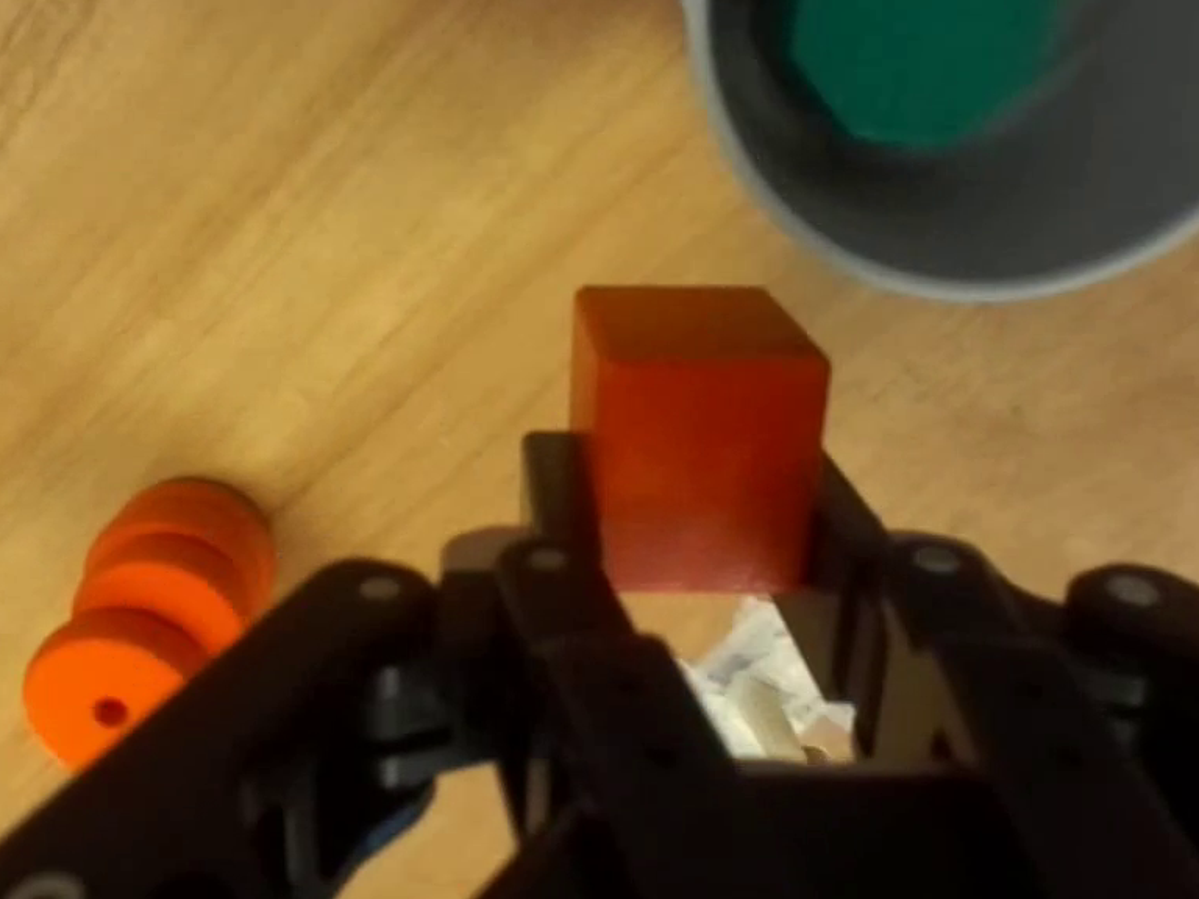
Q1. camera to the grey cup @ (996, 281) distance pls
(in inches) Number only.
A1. 6.6

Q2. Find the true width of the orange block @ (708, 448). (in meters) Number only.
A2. 0.029

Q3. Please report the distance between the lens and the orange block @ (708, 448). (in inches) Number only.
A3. 5.6

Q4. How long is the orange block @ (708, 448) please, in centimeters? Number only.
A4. 4.3

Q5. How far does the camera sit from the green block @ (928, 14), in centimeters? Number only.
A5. 16.9

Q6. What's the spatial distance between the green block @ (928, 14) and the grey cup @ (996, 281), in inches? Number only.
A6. 1.6

